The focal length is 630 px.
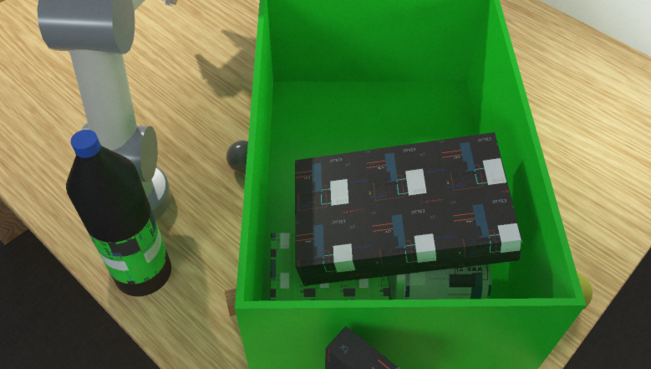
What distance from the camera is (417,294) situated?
900mm

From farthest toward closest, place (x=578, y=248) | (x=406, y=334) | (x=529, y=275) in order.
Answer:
(x=578, y=248) > (x=529, y=275) > (x=406, y=334)

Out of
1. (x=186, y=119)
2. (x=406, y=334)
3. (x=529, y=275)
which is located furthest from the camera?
(x=186, y=119)

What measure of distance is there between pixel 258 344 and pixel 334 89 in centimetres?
59.2

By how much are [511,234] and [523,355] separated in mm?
166

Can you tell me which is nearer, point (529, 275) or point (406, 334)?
point (406, 334)

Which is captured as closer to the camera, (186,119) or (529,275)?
(529,275)

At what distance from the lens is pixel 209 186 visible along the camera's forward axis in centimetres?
108.9

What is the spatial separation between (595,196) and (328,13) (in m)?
0.56

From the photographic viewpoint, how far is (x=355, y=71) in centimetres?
122.3

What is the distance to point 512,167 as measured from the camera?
95.7cm

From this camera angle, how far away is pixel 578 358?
1.60 m

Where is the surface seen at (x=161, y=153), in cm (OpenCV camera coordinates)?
(-29.2, -5.5, 113.2)

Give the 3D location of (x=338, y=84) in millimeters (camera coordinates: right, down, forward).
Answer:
(25, -194, 1237)

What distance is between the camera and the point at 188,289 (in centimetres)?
97.1

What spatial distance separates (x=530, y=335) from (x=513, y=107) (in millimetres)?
349

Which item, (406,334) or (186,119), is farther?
(186,119)

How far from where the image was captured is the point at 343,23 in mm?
1131

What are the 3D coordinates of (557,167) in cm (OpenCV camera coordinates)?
(41.4, -3.0, 112.2)

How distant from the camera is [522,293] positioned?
91.2 cm

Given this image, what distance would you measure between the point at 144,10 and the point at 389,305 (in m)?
0.95

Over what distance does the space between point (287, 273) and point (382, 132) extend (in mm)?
382

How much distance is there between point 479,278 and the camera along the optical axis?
2.939ft
